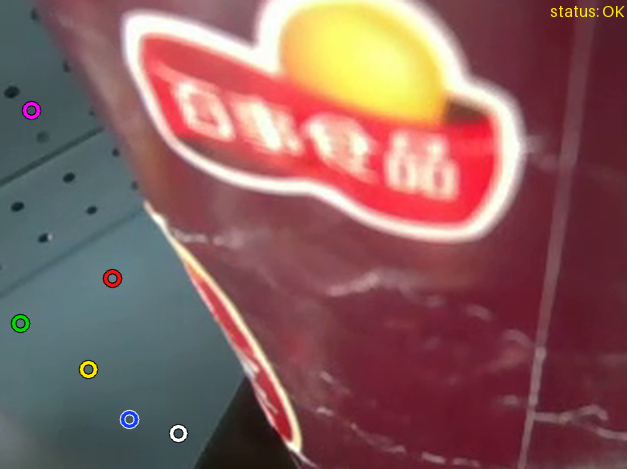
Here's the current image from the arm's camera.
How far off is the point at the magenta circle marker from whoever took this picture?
approximately 0.315 m
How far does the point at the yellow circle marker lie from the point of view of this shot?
approximately 0.329 m
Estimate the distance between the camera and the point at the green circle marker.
approximately 0.348 m
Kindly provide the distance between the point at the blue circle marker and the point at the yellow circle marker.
approximately 0.033 m
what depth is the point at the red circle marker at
approximately 0.358 m
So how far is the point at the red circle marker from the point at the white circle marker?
approximately 0.089 m
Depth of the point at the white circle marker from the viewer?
approximately 0.305 m
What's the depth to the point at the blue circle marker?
approximately 0.312 m
